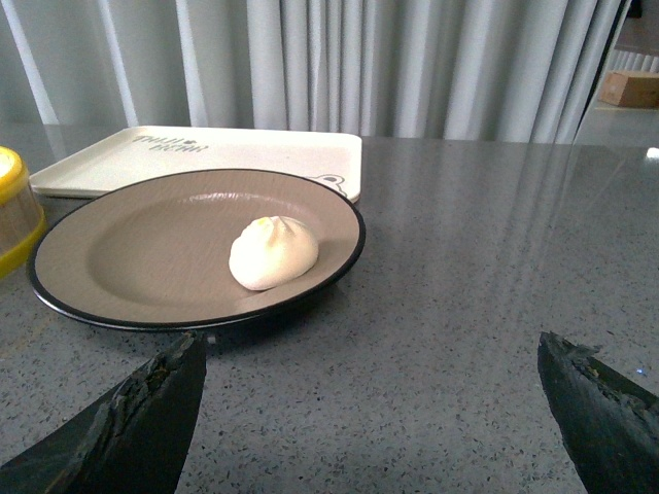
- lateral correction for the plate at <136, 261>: left
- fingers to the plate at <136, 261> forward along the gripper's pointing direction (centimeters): 18.0
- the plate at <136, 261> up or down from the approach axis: down
